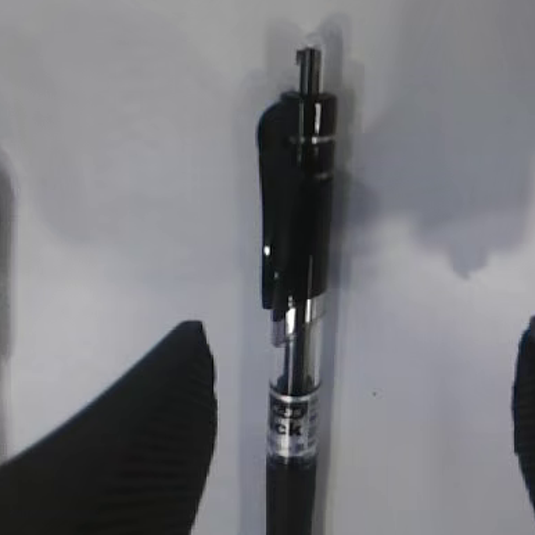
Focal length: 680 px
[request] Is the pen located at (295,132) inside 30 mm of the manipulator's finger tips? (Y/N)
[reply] N
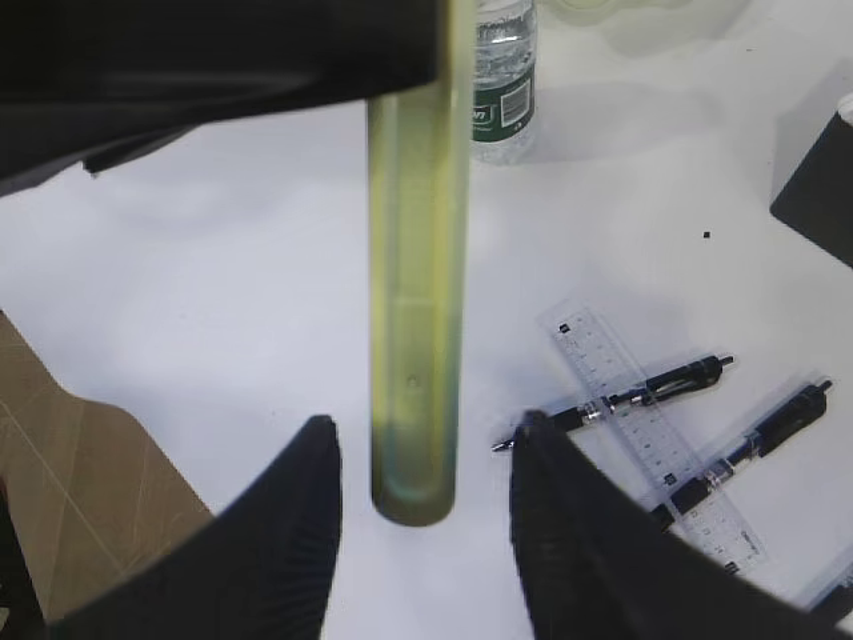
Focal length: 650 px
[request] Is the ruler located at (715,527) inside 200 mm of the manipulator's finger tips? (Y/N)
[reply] N
